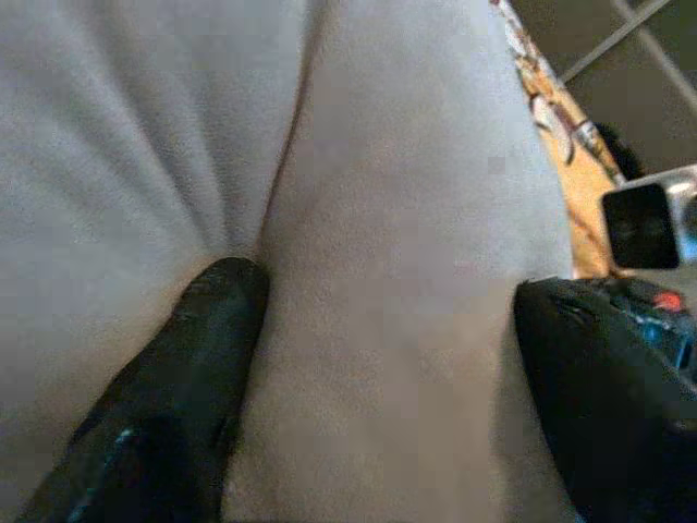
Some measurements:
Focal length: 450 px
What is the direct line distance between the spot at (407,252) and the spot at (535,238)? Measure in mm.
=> 35mm or so.
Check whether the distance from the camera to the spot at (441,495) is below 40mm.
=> no
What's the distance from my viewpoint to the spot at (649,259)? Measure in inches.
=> The camera is 7.5in from the spot at (649,259).
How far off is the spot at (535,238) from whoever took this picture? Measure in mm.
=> 107mm, roughly.
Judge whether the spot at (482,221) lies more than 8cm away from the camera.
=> yes
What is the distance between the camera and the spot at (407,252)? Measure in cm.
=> Depth: 9.4cm.
